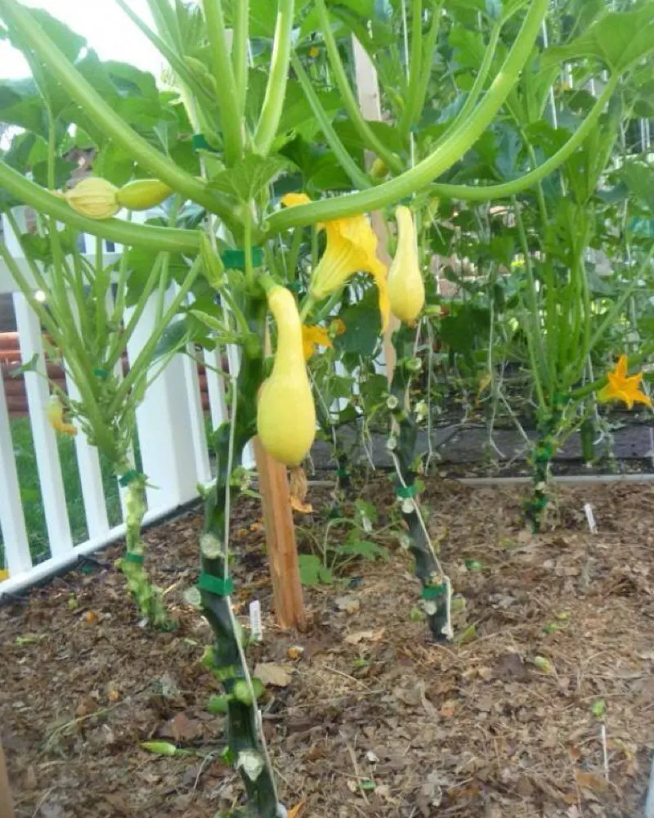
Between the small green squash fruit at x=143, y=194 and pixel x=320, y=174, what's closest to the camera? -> the small green squash fruit at x=143, y=194
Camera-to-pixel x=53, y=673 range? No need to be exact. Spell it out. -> seven feet
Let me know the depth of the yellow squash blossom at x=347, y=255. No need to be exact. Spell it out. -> four feet
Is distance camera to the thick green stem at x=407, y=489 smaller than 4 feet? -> no
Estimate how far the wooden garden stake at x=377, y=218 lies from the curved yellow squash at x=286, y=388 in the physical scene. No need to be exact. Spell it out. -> three feet
